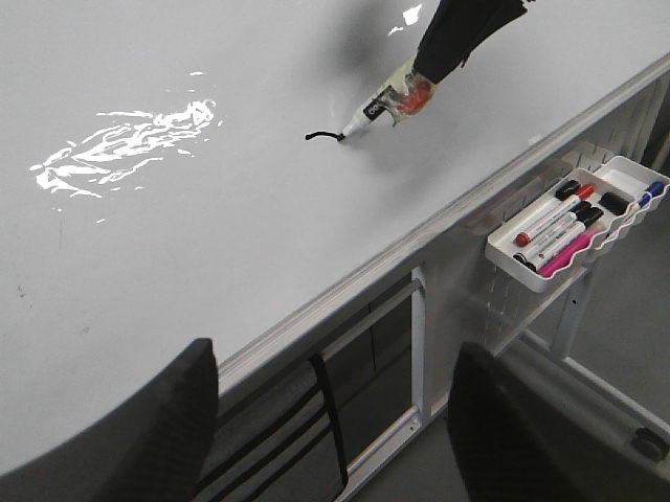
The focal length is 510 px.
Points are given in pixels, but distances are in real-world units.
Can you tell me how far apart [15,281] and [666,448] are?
1.226 meters

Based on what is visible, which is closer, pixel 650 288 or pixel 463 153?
pixel 463 153

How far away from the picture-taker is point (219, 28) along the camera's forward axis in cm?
33.9

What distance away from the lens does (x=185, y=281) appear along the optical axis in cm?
33.5

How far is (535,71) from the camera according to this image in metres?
0.495

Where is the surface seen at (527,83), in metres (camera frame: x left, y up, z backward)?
(-0.181, 0.139, -0.490)

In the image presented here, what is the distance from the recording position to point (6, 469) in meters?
0.289

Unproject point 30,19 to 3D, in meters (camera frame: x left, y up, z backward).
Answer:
(0.167, 0.115, -0.285)

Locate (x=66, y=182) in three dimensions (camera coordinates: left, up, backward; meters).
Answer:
(0.154, 0.027, -0.298)

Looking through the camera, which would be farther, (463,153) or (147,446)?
(463,153)

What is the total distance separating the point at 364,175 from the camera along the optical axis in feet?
1.323

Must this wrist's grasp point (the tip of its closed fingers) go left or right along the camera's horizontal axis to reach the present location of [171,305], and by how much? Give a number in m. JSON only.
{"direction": "left", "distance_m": 0.104}

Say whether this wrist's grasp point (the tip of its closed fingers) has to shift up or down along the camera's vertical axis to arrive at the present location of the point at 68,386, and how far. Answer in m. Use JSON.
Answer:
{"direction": "down", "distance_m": 0.058}

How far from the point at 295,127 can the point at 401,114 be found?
0.249ft

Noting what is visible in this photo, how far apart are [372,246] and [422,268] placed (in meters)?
0.129

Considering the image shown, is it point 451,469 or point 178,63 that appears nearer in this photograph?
point 178,63

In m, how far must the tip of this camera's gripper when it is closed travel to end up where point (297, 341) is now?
0.265

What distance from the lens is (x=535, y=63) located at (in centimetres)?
49.5

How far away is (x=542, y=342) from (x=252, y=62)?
3.435 ft

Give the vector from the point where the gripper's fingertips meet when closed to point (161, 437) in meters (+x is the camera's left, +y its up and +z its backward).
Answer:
(0.026, 0.001, 0.037)

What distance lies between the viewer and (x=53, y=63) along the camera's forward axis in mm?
292

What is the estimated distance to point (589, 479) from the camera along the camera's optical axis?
0.218 ft

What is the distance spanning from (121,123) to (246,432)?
0.918 ft

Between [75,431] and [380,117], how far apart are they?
298mm

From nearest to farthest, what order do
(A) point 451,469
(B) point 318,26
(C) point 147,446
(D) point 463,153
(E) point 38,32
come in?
(C) point 147,446 → (E) point 38,32 → (B) point 318,26 → (D) point 463,153 → (A) point 451,469

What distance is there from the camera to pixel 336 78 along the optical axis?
1.268 ft

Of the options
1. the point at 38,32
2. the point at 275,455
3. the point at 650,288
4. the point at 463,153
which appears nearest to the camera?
the point at 38,32
